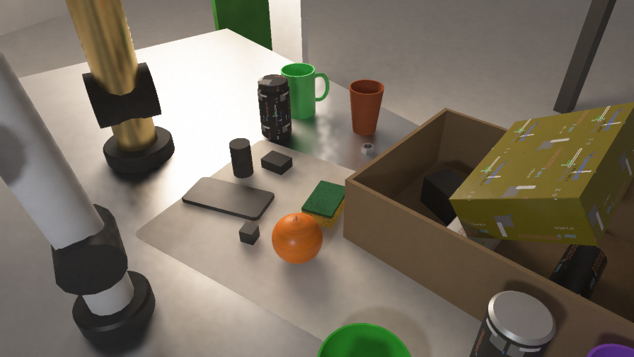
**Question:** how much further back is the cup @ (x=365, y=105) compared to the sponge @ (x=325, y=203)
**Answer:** 17.8 cm

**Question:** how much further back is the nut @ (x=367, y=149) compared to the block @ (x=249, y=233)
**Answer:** 21.1 cm

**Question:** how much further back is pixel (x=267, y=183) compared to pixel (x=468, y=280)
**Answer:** 26.8 cm

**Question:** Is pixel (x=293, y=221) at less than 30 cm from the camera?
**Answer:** no

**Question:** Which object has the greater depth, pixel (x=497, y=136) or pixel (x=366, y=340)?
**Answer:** pixel (x=497, y=136)

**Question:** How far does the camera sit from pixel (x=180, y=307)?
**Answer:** 60.3 cm

